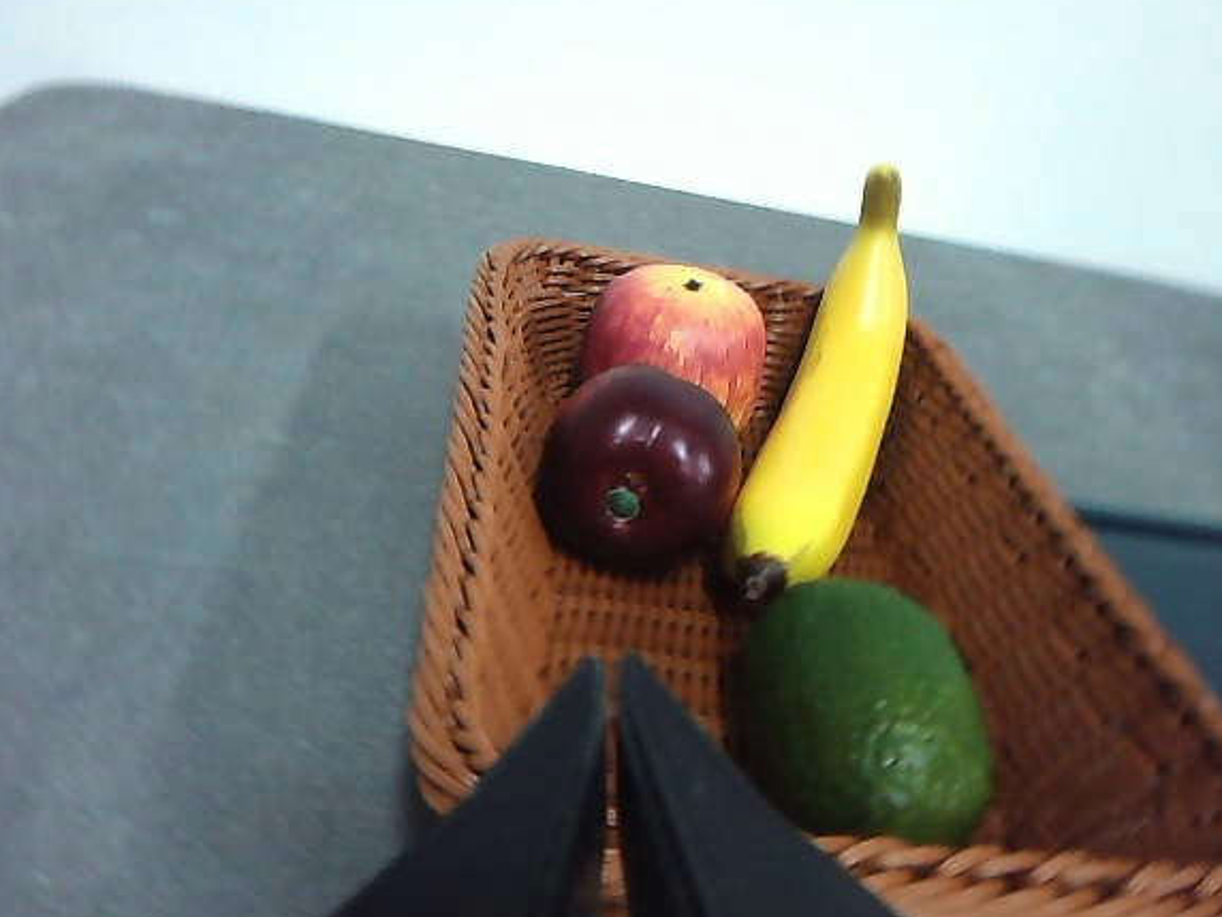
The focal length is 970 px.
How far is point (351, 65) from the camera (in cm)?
65.8
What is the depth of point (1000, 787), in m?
0.28
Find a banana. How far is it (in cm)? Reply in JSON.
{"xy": [834, 398], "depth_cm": 35.4}
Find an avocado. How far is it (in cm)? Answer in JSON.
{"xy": [862, 712], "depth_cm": 22.2}
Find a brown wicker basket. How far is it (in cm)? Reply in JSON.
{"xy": [468, 578], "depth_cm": 22.4}
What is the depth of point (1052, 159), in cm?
73.8
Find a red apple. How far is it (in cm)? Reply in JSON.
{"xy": [676, 330], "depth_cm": 34.1}
